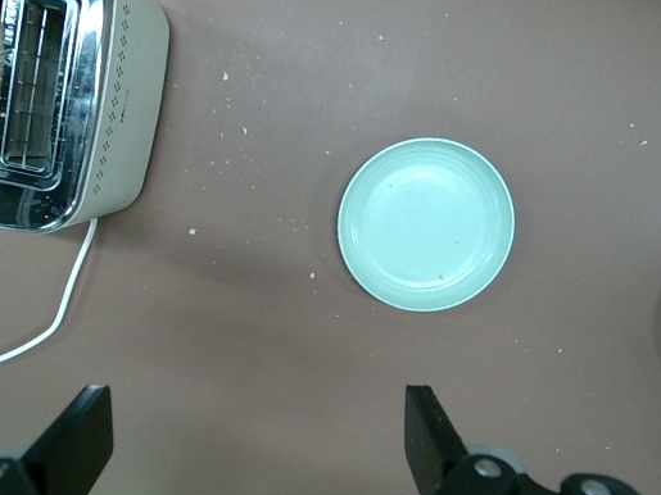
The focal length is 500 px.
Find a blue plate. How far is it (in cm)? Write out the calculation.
Position in the image: (425, 212)
Edges: (338, 225), (514, 225)
Span in the image = 514 − 338 = 176 px
Real span ≈ 19.9 cm
Distance = focal length × real span / span in the image = 500 × 19.9 / 176 = 56.5 cm
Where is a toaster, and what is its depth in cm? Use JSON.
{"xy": [60, 160], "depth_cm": 40.6}
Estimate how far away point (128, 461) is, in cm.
63.0
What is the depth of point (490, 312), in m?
0.591
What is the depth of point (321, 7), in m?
0.558
